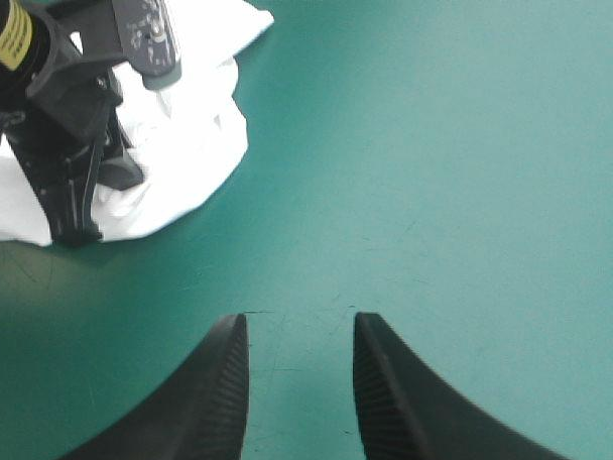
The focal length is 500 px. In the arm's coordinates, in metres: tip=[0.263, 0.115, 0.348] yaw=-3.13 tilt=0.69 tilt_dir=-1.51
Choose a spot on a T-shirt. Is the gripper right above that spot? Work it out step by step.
T-shirt: pixel (196, 132)
Spot straight below the gripper: (301, 377)
Gap right in the image ≈ -0.088 m
Gap up in the image ≈ 0.187 m
Image right, in the arm's axes = (cos(yaw), sin(yaw)) = (cos(-3.13), sin(-3.13)) = (-1.000, -0.012)
Image up, in the arm's axes = (-sin(yaw), cos(yaw)) = (0.012, -1.000)
Move = gap right * image right + gap up * image up = -0.088 * (-1.000, -0.012) + 0.187 * (0.012, -1.000) = (0.090, -0.186) m
New position = tip + move = (0.263, 0.115) + (0.090, -0.186) = (0.353, -0.071) m
Distance to move = sqrt(0.090^2 + (-0.186)^2) = 0.207 m
Lined up (within 0.02 m)? 0.207 >= 0.02, so no
